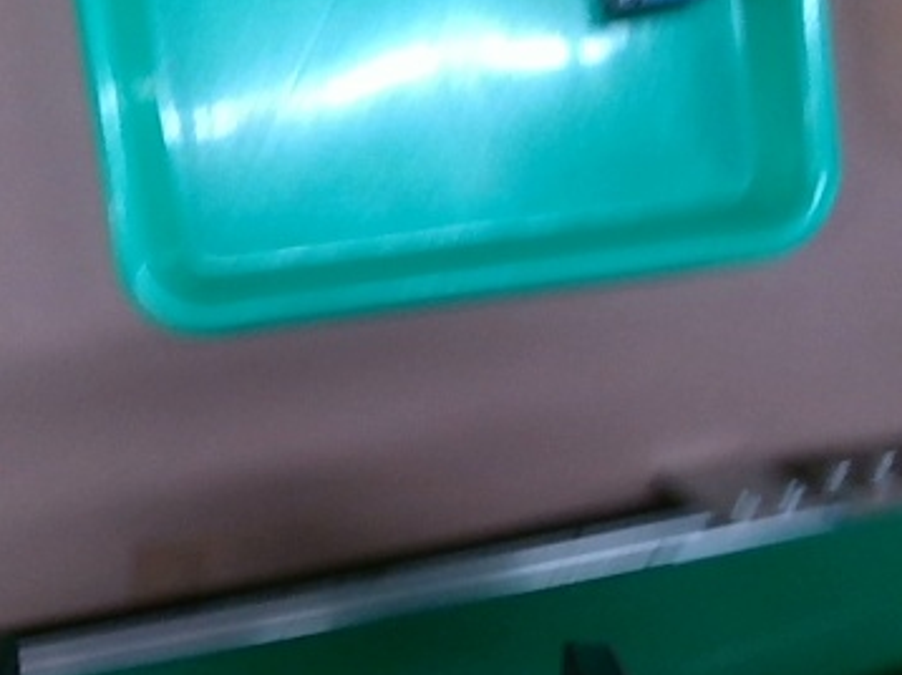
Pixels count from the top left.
Q: Say whether the green tray @ (371, 104) is left of the gripper.
A: No.
Q: In the image, to point at the green tray @ (371, 104), up or down for the end effector?
A: up
Q: Along the approach axis, how far is the green tray @ (371, 104) ahead of the jaws, in cm? Just the number.
A: 20.4
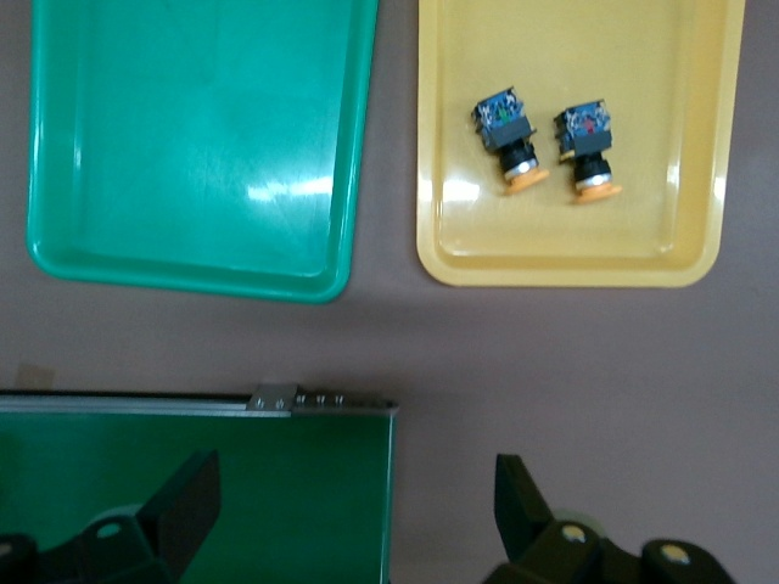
Q: Say whether the green tray @ (196, 124) is left of the gripper.
A: Yes.
Q: In the image, to point at the green tray @ (196, 124), up or down for the end effector?
A: up
Q: Along the approach axis, how far is the green tray @ (196, 124) ahead of the jaws, in cm? Just the number.
A: 24.5
